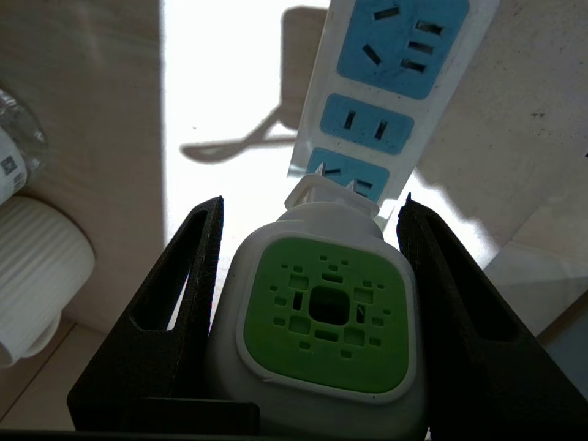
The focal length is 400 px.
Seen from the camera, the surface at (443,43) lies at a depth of five inches.
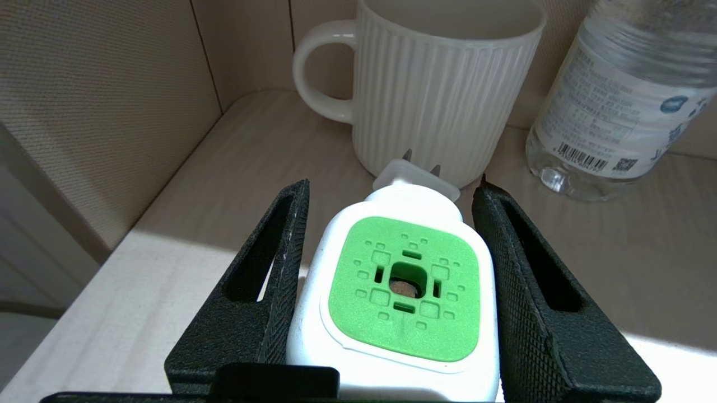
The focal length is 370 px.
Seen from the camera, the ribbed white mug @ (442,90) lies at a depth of seven inches.
